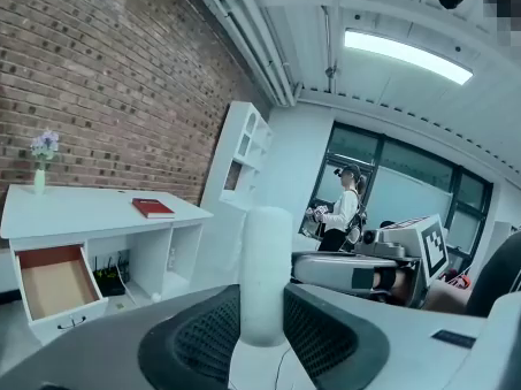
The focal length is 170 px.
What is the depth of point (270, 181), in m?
3.253
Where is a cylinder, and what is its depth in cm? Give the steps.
Position in the image: (262, 272)
Endpoints: (240, 274), (289, 278)
Size in pixels = sqrt((289 - 240)^2 + (278 - 274)^2) = 49 px
Physical size ≈ 2.9 cm
Depth = focal length * physical size / size in pixels = 170 * 2.9 / 49 = 10.1 cm
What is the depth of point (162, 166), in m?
1.542
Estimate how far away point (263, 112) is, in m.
3.104
